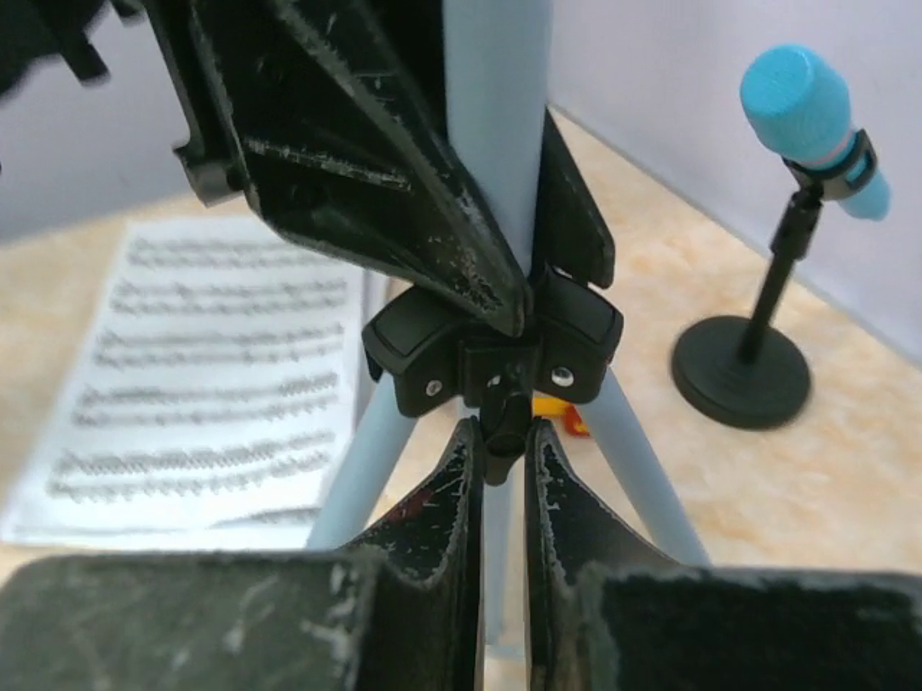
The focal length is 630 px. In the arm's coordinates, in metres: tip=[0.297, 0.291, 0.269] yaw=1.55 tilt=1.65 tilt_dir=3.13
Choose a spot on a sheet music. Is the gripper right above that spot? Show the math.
Sheet music: at (195, 438)
Where the gripper would land: (508, 435)
Offset right in the image ≈ -0.205 m
Offset up in the image ≈ 0.171 m
Image right, in the arm's axes = (cos(yaw), sin(yaw)) = (cos(1.55), sin(1.55)) = (0.021, 1.000)
Image up, in the arm's axes = (-sin(yaw), cos(yaw)) = (-1.000, 0.021)
Move = offset right × image right + offset up × image up = -0.205 × (0.021, 1.000) + 0.171 × (-1.000, 0.021) = (-0.175, -0.201) m
Target = tip + move = (0.297, 0.291) + (-0.175, -0.201) = (0.122, 0.090) m
Distance to move = √((-0.175)² + (-0.201)²) = 0.267 m
Lined up (within 0.02 m)? 0.267 ≥ 0.02, so no
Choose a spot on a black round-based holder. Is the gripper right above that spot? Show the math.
Black round-based holder: at (742, 377)
Where the gripper would land: (508, 435)
Offset right in the image ≈ 0.194 m
Offset up in the image ≈ 0.235 m
Image right, in the arm's axes = (cos(yaw), sin(yaw)) = (cos(1.55), sin(1.55)) = (0.021, 1.000)
Image up, in the arm's axes = (-sin(yaw), cos(yaw)) = (-1.000, 0.021)
Move = offset right × image right + offset up × image up = 0.194 × (0.021, 1.000) + 0.235 × (-1.000, 0.021) = (-0.231, 0.199) m
Target = tip + move = (0.297, 0.291) + (-0.231, 0.199) = (0.066, 0.490) m
Distance to move = √((-0.231)² + 0.199²) = 0.305 m
Lined up (within 0.02 m)? 0.305 ≥ 0.02, so no
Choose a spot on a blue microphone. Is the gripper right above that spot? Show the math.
Blue microphone: at (793, 89)
Where the gripper would land: (508, 435)
Offset right in the image ≈ 0.126 m
Offset up in the image ≈ 0.192 m
Image right, in the arm's axes = (cos(yaw), sin(yaw)) = (cos(1.55), sin(1.55)) = (0.021, 1.000)
Image up, in the arm's axes = (-sin(yaw), cos(yaw)) = (-1.000, 0.021)
Move = offset right × image right + offset up × image up = 0.126 × (0.021, 1.000) + 0.192 × (-1.000, 0.021) = (-0.189, 0.130) m
Target = tip + move = (0.297, 0.291) + (-0.189, 0.130) = (0.108, 0.421) m
Distance to move = √((-0.189)² + 0.130²) = 0.229 m
Lined up (within 0.02 m)? 0.229 ≥ 0.02, so no
